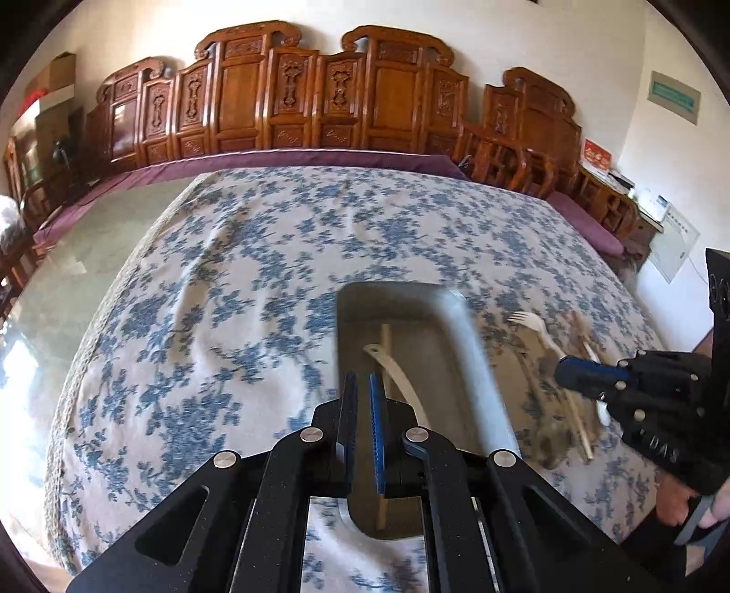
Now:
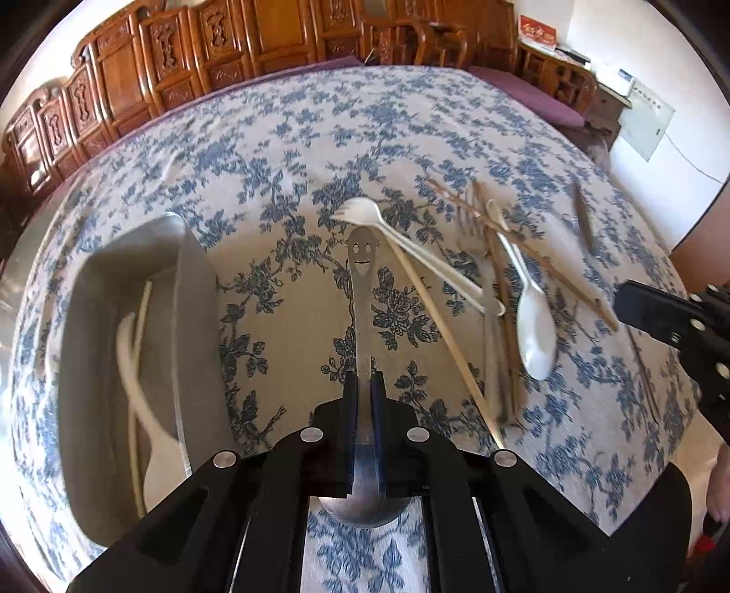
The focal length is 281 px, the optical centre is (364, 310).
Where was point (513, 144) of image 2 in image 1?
[588, 283]
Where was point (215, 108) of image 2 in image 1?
[368, 179]
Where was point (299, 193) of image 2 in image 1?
[486, 296]
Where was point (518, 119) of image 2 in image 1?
[588, 259]
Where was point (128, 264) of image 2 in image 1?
[379, 304]
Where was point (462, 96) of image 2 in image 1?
[553, 233]
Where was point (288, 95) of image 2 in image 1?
[435, 195]
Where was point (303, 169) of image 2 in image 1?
[481, 277]
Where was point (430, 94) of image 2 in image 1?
[535, 228]
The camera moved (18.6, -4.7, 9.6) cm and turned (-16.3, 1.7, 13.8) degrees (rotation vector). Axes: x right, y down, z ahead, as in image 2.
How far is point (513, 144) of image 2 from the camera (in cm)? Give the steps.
In image 1: (588, 283)
Lens distortion: too large to triangulate
Depth by eye ≈ 28.7 cm
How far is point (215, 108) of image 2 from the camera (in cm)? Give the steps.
In image 1: (368, 179)
Lens distortion: too large to triangulate
Depth by eye ≈ 36.8 cm
